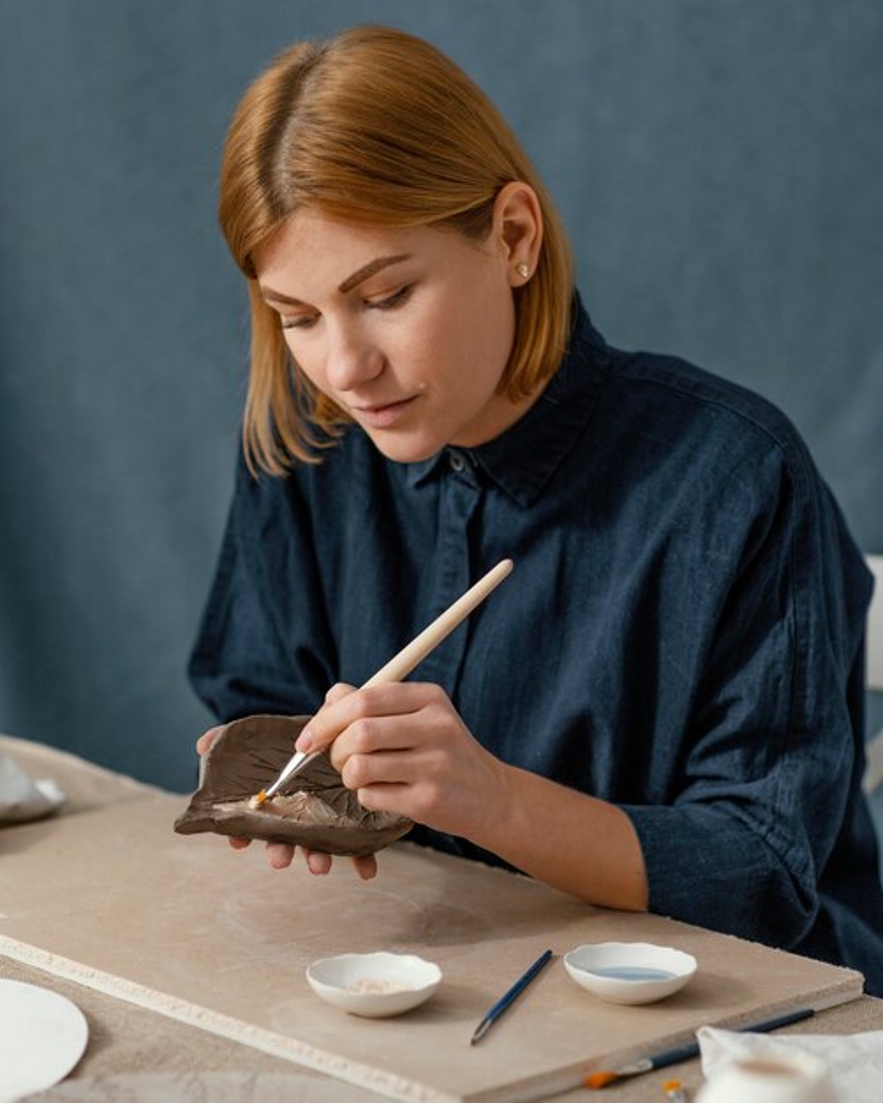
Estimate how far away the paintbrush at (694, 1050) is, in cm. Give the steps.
Edge pixels: (586, 1086), (812, 1011)
Real size across the view ~ 13.9 cm
Apparent size = sqrt((812 - 586)**2 + (1086 - 1011)**2) = 238 px
Focal length ~ 1770 px
Depth = focal length * real size / apparent size = 1770 * 13.9 / 238 = 103.4 cm
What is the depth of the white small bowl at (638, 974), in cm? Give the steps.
Edge pixels: (564, 968), (697, 968)
Real size across the view ~ 8.6 cm
Apparent size = 697 - 564 = 133 px
Depth = focal length * real size / apparent size = 1770 * 8.6 / 133 = 114.5 cm
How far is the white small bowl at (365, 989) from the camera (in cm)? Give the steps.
Edge pixels: (305, 978), (442, 978)
Real size across the view ~ 8.7 cm
Apparent size = 442 - 305 = 137 px
Depth = focal length * real size / apparent size = 1770 * 8.7 / 137 = 112.4 cm
